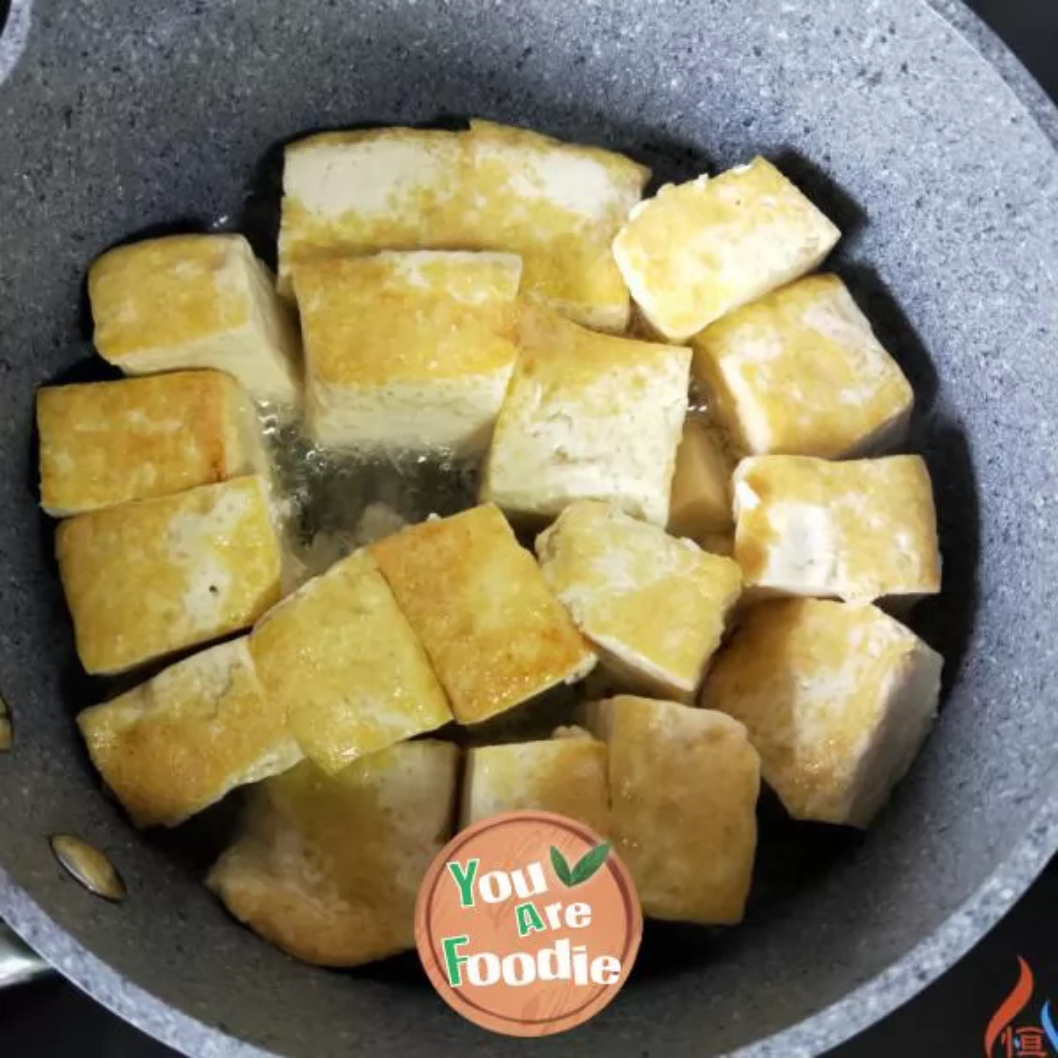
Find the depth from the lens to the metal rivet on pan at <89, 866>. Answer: ~291 mm
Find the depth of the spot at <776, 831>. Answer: ~330 mm
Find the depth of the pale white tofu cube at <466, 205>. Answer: ~339 mm
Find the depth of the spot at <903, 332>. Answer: ~343 mm
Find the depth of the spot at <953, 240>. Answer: ~326 mm
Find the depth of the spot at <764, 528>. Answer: ~322 mm
